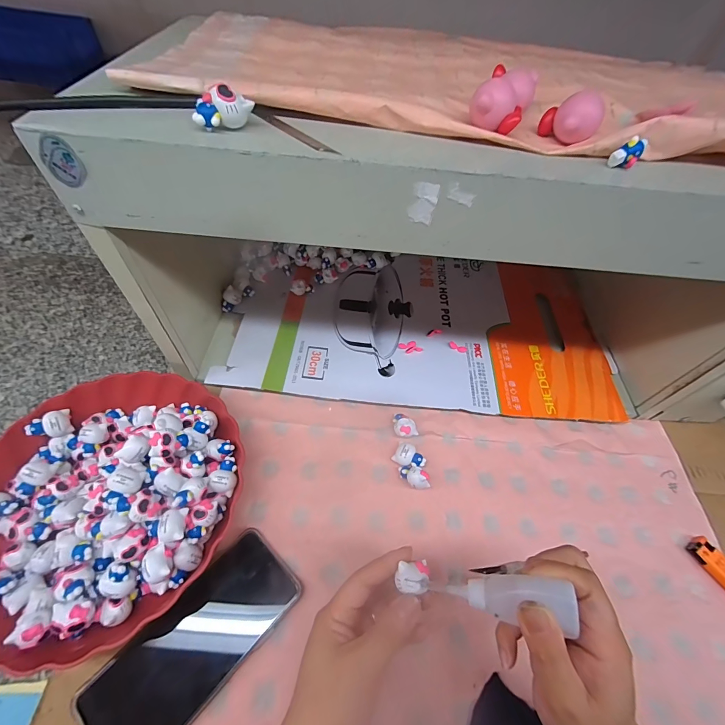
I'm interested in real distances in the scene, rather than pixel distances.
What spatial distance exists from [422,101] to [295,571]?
0.409m

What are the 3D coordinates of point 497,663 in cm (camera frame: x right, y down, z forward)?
(11.0, 24.6, 27.9)

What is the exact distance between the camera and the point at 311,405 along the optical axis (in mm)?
418

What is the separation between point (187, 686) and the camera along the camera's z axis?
265mm

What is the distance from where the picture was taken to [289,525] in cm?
34.1

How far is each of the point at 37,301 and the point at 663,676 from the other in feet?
2.683

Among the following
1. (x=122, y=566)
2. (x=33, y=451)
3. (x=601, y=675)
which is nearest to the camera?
(x=601, y=675)

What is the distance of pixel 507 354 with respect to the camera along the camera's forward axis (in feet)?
1.536

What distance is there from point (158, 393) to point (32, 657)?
223 millimetres

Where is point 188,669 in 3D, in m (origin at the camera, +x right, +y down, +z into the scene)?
(-0.138, 0.243, 0.270)

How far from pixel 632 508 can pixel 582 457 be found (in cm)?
6.6

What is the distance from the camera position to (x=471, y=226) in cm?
23.3

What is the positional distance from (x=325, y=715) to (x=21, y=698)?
24.7cm

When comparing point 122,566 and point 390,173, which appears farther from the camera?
point 122,566

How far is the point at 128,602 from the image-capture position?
0.915 ft

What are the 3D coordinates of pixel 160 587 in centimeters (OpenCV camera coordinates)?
(-16.8, 18.7, 28.4)

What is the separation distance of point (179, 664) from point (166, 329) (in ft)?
0.932

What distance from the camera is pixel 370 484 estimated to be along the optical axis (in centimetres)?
36.8

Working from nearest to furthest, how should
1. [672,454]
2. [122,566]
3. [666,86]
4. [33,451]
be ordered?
[122,566], [666,86], [33,451], [672,454]

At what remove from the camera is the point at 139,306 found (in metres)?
0.305

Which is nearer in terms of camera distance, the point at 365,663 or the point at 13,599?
the point at 365,663

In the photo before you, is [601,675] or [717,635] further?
[717,635]

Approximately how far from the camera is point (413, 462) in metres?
0.373
